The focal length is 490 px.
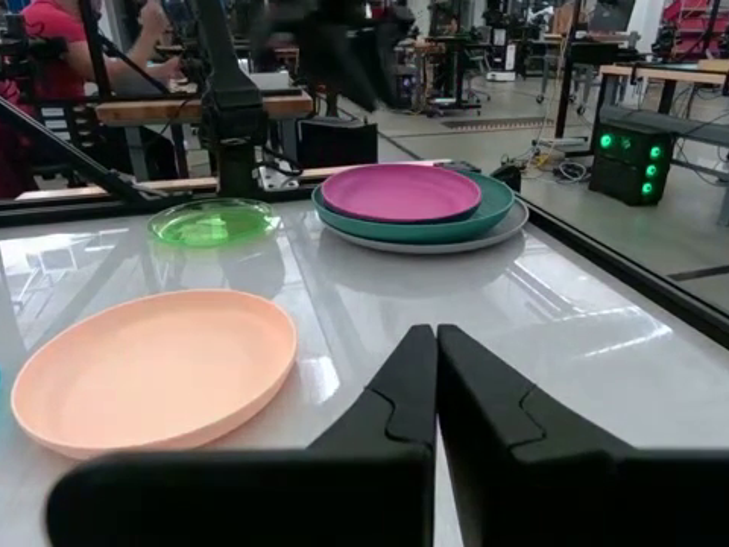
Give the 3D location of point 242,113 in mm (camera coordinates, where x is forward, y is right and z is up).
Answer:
(665, -163, 215)

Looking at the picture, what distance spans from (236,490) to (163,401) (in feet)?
1.133

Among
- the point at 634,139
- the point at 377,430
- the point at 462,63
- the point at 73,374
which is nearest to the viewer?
the point at 377,430

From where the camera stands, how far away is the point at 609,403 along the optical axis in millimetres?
331

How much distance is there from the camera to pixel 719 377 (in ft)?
1.149

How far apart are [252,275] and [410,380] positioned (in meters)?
0.462

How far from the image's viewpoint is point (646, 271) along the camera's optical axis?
0.478 metres

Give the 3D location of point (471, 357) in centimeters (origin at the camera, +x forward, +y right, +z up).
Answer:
(8.6, 1.9, -1.5)

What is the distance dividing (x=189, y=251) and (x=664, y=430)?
0.502 meters

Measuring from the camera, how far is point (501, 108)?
5177mm

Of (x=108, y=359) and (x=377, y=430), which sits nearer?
(x=377, y=430)

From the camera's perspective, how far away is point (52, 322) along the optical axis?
446 mm

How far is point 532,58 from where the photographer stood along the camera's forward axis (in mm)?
5053

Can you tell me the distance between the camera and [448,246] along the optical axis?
0.529 metres

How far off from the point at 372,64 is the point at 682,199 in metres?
3.684

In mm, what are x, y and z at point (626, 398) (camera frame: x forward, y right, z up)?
(333, 182, -87)

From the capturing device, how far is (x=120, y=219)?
69.1 cm

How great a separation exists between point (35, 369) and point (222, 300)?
14.8cm

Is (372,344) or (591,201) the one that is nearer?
(372,344)

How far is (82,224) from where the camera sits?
681 millimetres

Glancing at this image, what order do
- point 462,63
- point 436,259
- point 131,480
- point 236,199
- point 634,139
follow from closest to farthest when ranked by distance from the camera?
point 131,480 < point 436,259 < point 236,199 < point 634,139 < point 462,63

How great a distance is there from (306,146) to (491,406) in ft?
8.056

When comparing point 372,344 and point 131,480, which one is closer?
point 131,480
